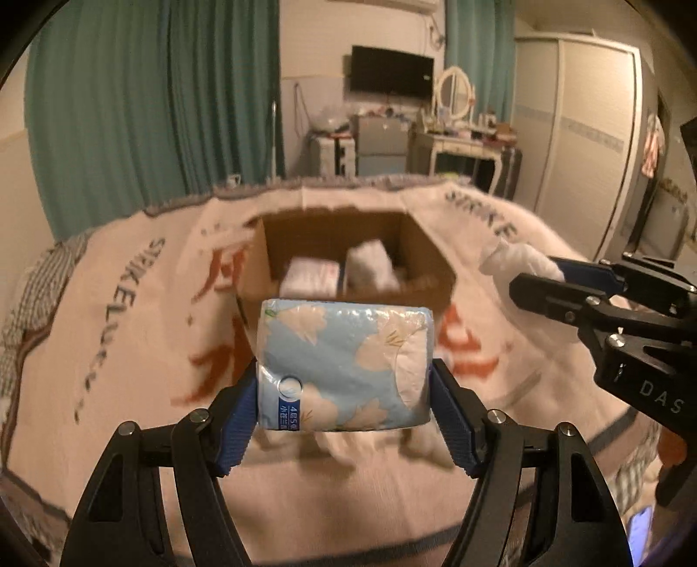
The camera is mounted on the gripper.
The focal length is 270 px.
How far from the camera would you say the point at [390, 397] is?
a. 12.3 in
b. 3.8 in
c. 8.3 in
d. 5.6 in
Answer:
b.
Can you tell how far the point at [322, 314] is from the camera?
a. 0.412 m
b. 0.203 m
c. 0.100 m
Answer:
c.
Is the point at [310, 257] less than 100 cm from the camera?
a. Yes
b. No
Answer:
a.
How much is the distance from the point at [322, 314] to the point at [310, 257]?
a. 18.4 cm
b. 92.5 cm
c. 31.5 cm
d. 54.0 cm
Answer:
c.
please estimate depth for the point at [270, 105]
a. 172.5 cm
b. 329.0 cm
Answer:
a.
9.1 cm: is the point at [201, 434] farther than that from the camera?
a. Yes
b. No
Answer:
b.
